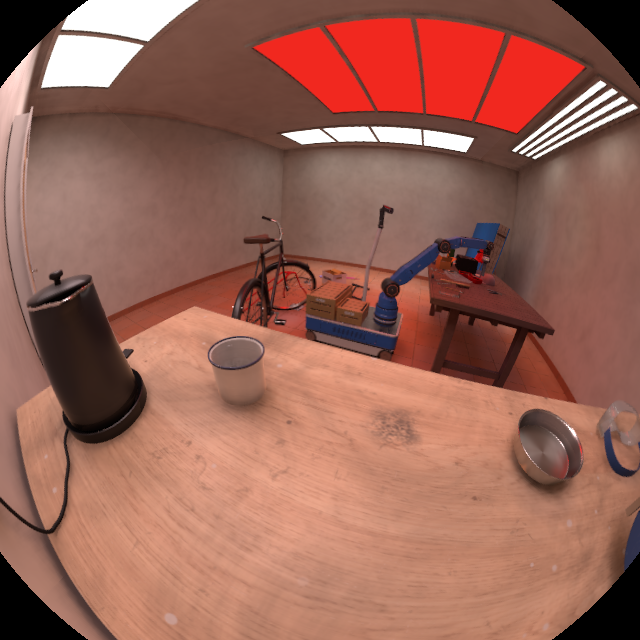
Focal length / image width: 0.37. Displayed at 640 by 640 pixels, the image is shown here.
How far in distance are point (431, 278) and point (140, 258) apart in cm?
350.5

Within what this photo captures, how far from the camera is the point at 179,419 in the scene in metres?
0.297

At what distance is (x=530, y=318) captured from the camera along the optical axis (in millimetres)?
1196

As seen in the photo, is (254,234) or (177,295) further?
(254,234)

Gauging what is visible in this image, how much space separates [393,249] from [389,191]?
123.6 centimetres

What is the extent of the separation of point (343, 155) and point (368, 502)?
5534 millimetres

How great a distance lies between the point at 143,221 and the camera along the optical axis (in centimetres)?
241.1

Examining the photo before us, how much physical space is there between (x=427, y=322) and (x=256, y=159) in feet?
14.564

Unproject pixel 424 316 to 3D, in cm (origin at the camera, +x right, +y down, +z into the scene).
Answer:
(136.6, -4.6, 291.1)

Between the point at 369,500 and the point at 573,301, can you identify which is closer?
the point at 369,500

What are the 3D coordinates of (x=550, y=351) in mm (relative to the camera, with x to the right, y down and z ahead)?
(2750, 376, 1875)

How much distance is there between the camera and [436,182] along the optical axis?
12.348ft

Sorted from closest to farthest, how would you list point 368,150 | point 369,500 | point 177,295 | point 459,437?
1. point 369,500
2. point 459,437
3. point 177,295
4. point 368,150

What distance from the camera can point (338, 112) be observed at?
246.5 centimetres

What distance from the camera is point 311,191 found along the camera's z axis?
4.883 metres

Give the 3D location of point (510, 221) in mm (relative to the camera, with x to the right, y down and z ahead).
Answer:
(3786, -1957, 3380)

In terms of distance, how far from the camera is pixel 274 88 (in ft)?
5.847

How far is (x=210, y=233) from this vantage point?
142.91 inches

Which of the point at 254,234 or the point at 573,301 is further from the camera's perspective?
the point at 254,234

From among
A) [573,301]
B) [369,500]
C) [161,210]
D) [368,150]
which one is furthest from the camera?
[368,150]

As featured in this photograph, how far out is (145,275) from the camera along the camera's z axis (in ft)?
8.818

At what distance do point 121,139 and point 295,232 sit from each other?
14.092ft

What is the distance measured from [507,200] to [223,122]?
5323mm
